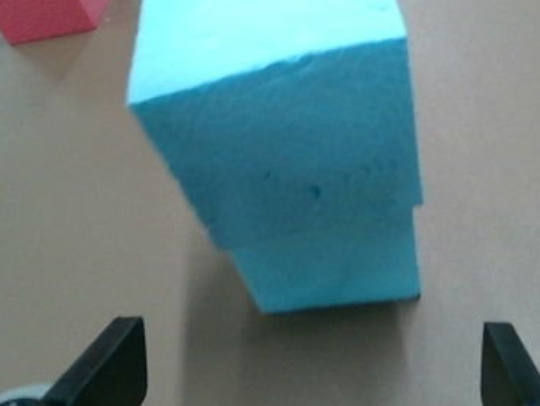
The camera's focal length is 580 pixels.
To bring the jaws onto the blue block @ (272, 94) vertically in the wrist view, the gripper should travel 0.070 meters up.
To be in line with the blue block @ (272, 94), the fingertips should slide 0.008 meters to the left.
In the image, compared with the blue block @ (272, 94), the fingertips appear lower.
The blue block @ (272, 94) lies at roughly 0.128 meters from the camera.
